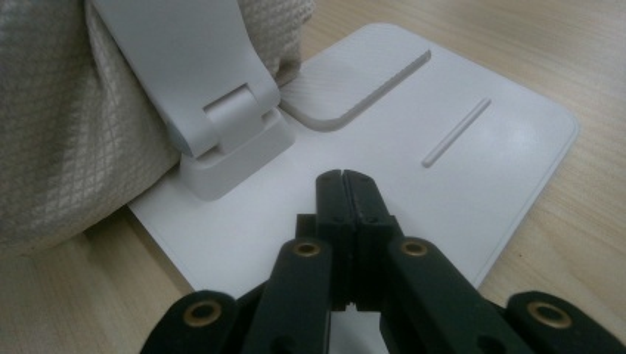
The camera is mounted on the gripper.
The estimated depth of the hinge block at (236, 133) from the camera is 11 cm.
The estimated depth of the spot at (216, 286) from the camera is 9 cm.
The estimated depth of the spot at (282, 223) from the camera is 11 cm.
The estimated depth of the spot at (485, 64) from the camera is 20 cm.
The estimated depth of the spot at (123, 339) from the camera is 10 cm.
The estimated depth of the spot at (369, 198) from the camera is 9 cm.
